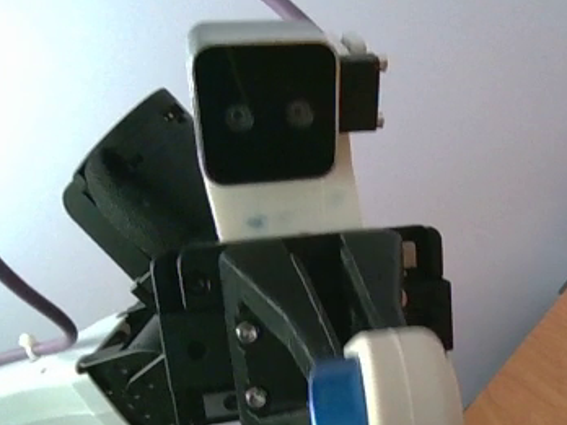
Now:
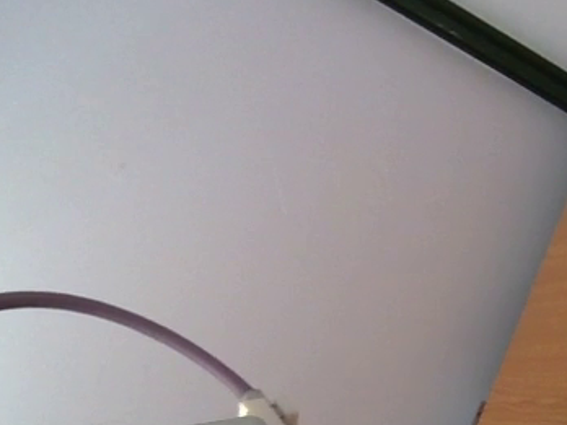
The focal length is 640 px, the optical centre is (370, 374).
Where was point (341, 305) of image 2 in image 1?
[491, 88]
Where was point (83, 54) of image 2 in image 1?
out of view
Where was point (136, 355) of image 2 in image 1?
hidden
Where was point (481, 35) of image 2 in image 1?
out of view
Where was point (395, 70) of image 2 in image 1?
out of view
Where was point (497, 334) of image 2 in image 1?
out of view
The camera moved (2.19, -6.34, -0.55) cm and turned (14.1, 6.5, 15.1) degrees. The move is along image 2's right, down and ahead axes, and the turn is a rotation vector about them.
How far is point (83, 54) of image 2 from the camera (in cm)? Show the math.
In image 1: out of view, so can't triangulate
Depth by eye ≈ 65.5 cm
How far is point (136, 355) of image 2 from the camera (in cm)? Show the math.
In image 1: hidden, so can't triangulate
Depth by eye ≈ 66.3 cm
